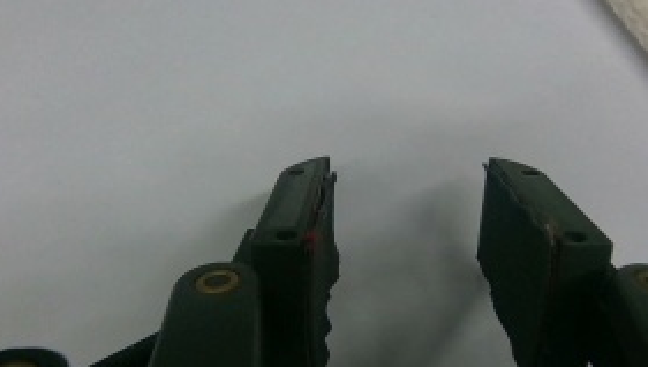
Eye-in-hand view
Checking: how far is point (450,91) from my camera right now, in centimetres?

13.1 centimetres

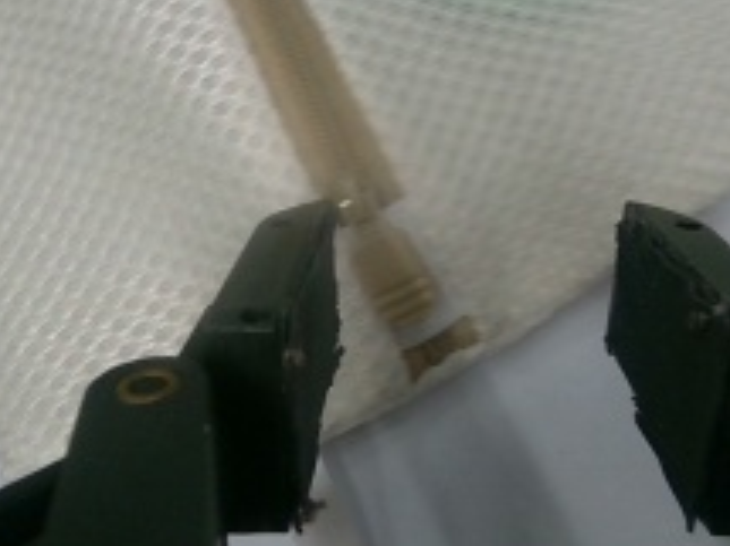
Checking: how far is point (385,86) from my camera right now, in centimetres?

15.3 centimetres

